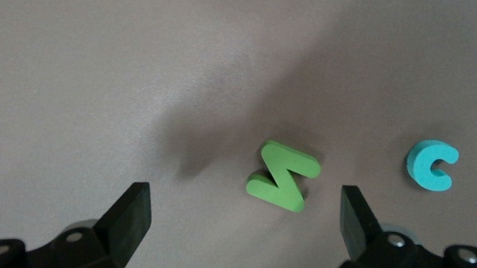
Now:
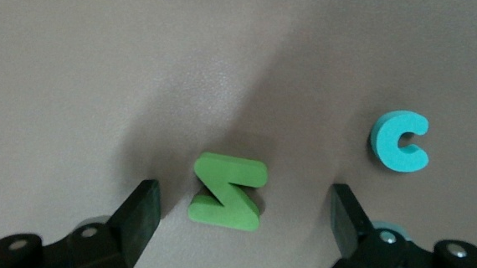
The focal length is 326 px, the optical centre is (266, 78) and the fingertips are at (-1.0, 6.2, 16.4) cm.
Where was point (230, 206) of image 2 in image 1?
[283, 188]
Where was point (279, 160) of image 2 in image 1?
[329, 159]
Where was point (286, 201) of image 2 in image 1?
[329, 193]
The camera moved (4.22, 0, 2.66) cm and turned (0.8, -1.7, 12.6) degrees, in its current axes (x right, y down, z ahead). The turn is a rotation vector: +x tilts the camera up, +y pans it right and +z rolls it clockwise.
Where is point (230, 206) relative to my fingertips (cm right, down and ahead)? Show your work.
In image 1: (283, 188)
Lens distortion: small
Without the rotation = (283, 188) rotated by (-0.8, 1.7, -12.6) degrees = (317, 186)
Shift in x = 317 - 230 = 87 px
Pixels from centre = 317 - 266 = 51 px
Depth = (focal length × move right - pixels from centre × move ahead) / shift = (326 × 4.22 - 51 × 2.66) / 87 = (1375.72 - 135.66) / 87 = 1240.06 / 87 = 14.3 cm
Right of the camera = (x - centre x) × depth / focal length = (230 - 266) × 14.3 / 326 = -1.6 cm
Down from the camera = (y - centre y) × depth / focal length = (206 - 78) × 14.3 / 326 = 5.6 cm
From the fingertips = (right, down, depth) - fingertips = (-1.6, 5.6, 14.3) - (-1.0, 6.2, 16.4) = (-0.6, -0.6, -2.1) cm
Between the fingers? yes
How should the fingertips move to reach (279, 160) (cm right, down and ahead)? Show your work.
In image 1: (329, 159)
Lens distortion: small
Without the rotation = (329, 159) rotated by (-0.8, 1.7, -12.6) degrees = (356, 147)
Shift in x = 356 - 279 = 77 px
Pixels from centre = 356 - 266 = 90 px
Depth = (focal length × move right - pixels from centre × move ahead) / shift = (326 × 4.22 - 90 × 2.66) / 77 = (1375.72 - 239.4) / 77 = 1136.32 / 77 = 14.8 cm
Right of the camera = (x - centre x) × depth / focal length = (279 - 266) × 14.8 / 326 = 0.6 cm
Down from the camera = (y - centre y) × depth / focal length = (160 - 78) × 14.8 / 326 = 3.7 cm
From the fingertips = (right, down, depth) - fingertips = (0.6, 3.7, 14.8) - (-1.0, 6.2, 16.4) = (1.6, -2.5, -1.6) cm
Between the fingers? no
